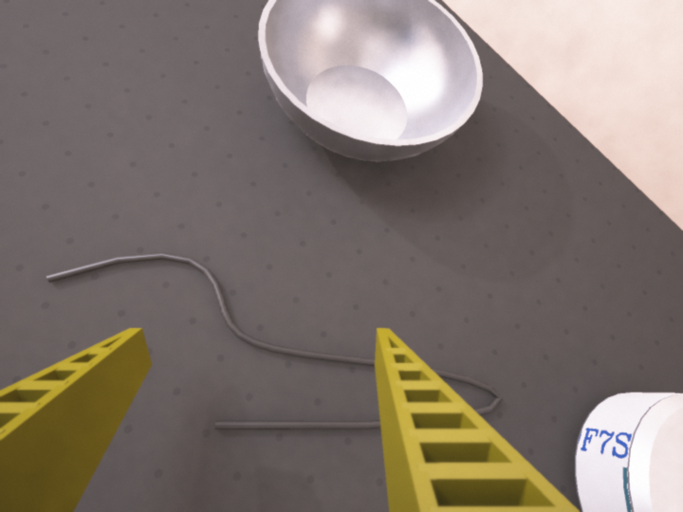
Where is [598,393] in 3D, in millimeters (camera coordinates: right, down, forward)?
(133, 71, 183)

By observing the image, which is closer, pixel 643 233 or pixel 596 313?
pixel 596 313

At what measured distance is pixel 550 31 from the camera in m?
0.457

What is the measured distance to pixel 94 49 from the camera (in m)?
0.194

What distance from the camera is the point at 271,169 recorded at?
7.49 inches

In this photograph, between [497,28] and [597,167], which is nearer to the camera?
[597,167]

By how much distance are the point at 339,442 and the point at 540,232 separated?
0.163m

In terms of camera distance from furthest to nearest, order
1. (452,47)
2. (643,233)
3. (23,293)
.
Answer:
1. (643,233)
2. (452,47)
3. (23,293)

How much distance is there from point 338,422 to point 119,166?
15.9 cm

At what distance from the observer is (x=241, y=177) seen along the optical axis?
0.185 meters

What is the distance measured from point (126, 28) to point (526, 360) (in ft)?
0.938

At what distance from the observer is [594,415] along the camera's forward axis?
0.170 meters

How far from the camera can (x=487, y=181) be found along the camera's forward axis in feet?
0.712

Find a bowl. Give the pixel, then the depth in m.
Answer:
(370, 73), 0.223 m

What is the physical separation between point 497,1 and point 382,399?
58.1 cm

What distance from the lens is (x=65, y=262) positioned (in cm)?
15.4

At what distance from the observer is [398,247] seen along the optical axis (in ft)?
0.621

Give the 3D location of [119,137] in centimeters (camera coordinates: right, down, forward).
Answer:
(-11.2, -6.0, 17.9)
